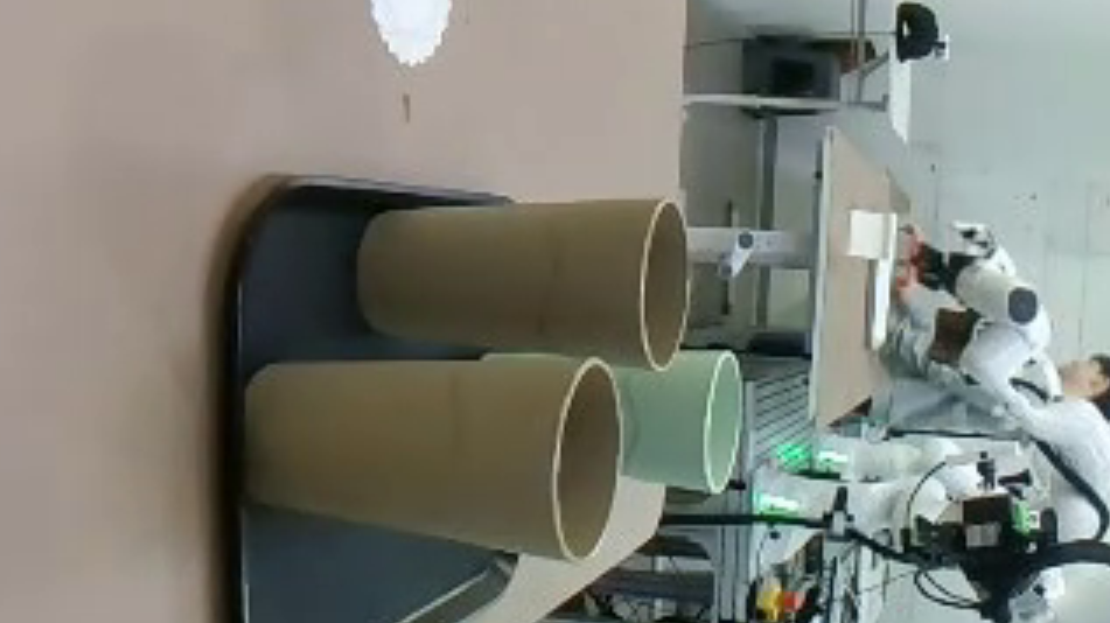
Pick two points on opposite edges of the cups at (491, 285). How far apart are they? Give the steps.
True span ~ 17.0 cm
Endpoints: (358, 285), (688, 285)
Span in the image = 688 - 358 = 330 px
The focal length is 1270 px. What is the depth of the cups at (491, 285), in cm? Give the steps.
Depth = focal length * true span / span in the image = 1270 * 17.0 / 330 = 65.4 cm
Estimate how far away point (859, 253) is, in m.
2.662
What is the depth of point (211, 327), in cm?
52.0
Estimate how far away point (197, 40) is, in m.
0.484
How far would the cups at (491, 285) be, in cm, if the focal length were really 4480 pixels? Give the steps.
Depth = focal length * true span / span in the image = 4480 * 17.0 / 330 = 230.8 cm
